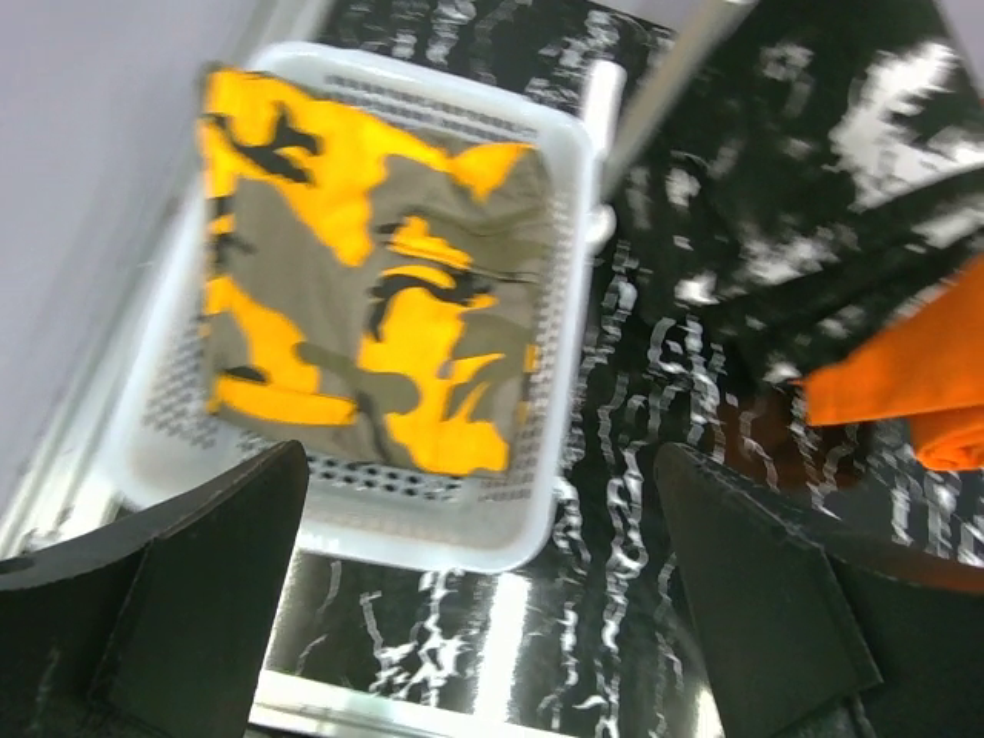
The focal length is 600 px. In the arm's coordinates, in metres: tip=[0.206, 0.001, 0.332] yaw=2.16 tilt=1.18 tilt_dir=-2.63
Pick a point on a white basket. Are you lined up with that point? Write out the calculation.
White basket: at (371, 514)
Spot straight below the gripper: (417, 520)
Gap right in the image ≈ -0.030 m
Gap up in the image ≈ 0.003 m
Image right, in the arm's axes = (cos(yaw), sin(yaw)) = (cos(2.16), sin(2.16)) = (-0.556, 0.831)
Image up, in the arm's axes = (-sin(yaw), cos(yaw)) = (-0.831, -0.556)
Move = gap right × image right + gap up × image up = -0.030 × (-0.556, 0.831) + 0.003 × (-0.831, -0.556) = (0.014, -0.027) m
Target = tip + move = (0.206, 0.001) + (0.014, -0.027) = (0.220, -0.026) m
Distance to move = √(0.014² + (-0.027)²) = 0.030 m
Lined up (within 0.02 m)? 0.030 ≥ 0.02, so no
